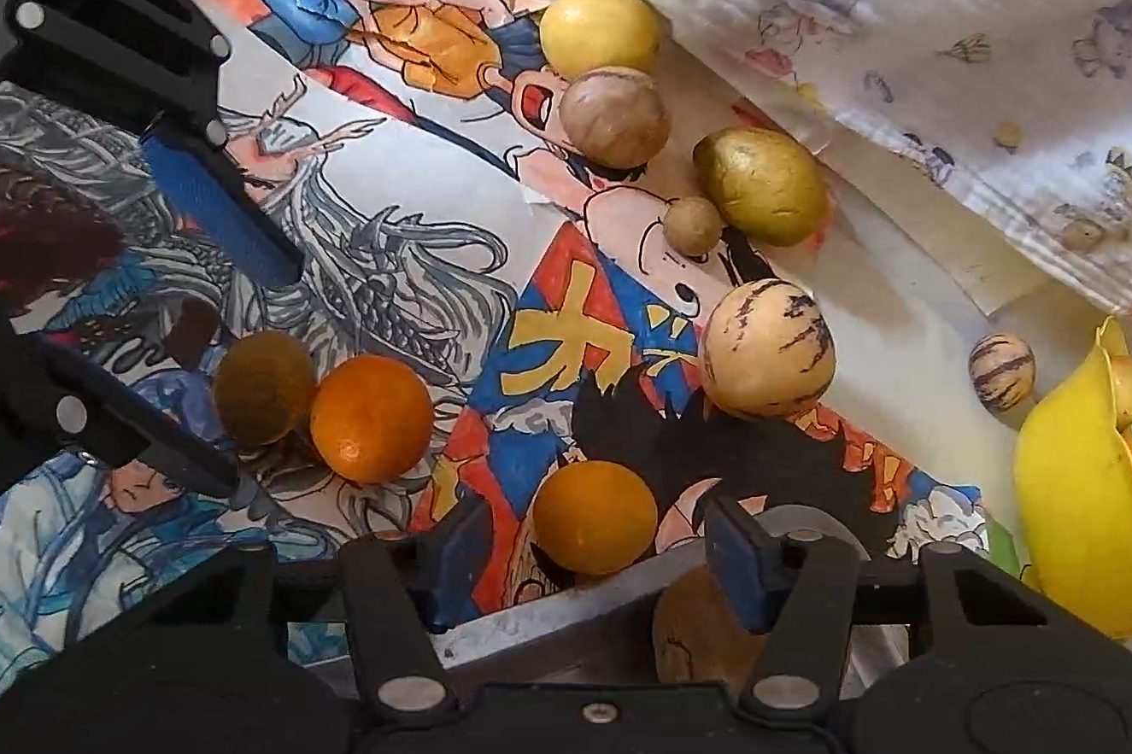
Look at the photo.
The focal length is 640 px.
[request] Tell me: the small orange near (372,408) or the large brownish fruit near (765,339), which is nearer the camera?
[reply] The small orange.
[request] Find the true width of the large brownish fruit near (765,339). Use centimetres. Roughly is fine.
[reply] 5 cm.
